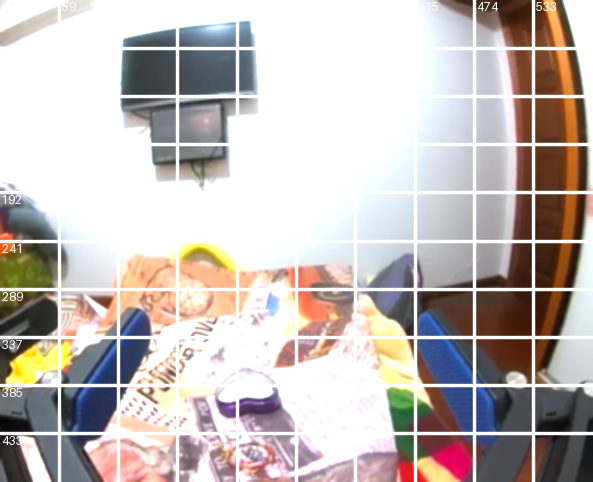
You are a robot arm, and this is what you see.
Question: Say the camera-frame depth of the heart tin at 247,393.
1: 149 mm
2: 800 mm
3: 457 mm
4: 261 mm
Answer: 3: 457 mm

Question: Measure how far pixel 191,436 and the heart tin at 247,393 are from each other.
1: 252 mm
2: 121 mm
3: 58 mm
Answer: 2: 121 mm

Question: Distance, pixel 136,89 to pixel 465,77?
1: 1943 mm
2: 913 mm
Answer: 1: 1943 mm

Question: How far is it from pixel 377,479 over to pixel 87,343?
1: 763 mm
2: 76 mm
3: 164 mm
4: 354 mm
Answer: 1: 763 mm

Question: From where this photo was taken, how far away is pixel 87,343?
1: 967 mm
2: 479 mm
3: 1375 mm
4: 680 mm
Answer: 4: 680 mm

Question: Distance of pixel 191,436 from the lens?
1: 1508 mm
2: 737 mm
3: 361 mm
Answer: 3: 361 mm

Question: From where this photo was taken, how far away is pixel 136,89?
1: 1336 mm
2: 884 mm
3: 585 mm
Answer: 1: 1336 mm

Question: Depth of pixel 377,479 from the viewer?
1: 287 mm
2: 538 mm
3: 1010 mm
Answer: 1: 287 mm

